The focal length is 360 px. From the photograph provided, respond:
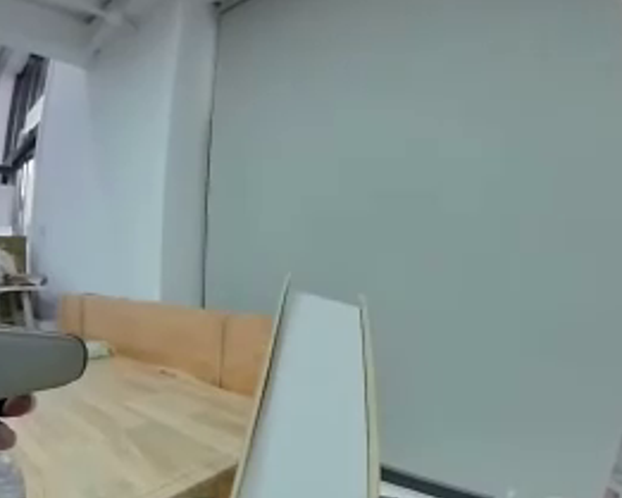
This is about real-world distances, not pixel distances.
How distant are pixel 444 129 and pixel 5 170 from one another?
6128mm

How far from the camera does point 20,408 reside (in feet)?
0.460

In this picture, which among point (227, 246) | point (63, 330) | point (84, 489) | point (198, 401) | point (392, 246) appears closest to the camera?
point (84, 489)

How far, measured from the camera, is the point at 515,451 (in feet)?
2.881

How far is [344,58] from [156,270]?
1.194 m

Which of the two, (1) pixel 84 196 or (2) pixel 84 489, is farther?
(1) pixel 84 196

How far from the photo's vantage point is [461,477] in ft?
3.130

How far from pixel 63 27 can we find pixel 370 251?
262.7cm

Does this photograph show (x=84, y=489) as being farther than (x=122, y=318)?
No

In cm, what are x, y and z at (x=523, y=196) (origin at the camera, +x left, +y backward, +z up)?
(-60.4, -97.1, 16.7)

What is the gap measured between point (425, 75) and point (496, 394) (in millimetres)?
1042

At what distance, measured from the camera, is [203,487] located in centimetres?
57.2

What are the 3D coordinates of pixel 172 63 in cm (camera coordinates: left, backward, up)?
(65.7, -165.9, 92.9)

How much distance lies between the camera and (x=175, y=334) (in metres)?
1.398

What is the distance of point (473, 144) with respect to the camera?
1.066 meters

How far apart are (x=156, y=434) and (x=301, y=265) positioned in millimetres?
806

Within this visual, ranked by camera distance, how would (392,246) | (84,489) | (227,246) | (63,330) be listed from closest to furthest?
1. (84,489)
2. (392,246)
3. (227,246)
4. (63,330)

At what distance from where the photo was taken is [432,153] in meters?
1.133

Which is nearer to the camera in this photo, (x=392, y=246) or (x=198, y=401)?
(x=198, y=401)

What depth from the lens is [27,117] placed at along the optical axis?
454.0cm

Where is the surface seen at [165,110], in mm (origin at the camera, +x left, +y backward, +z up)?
(679, -1645, 678)

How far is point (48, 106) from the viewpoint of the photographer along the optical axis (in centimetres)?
281.6

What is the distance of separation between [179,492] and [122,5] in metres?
2.557
